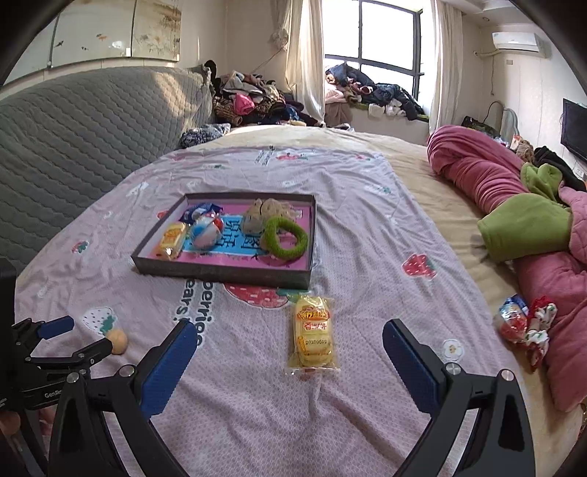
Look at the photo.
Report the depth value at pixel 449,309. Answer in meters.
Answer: It's roughly 0.256 m from the lens.
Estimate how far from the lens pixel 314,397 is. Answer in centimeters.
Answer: About 18.3 cm.
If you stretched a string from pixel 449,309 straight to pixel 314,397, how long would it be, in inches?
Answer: The distance is about 8.8 in.
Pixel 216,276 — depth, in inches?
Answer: It's about 12.2 in away.
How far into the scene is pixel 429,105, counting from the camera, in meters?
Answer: Around 1.944 m.
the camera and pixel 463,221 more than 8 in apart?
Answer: yes
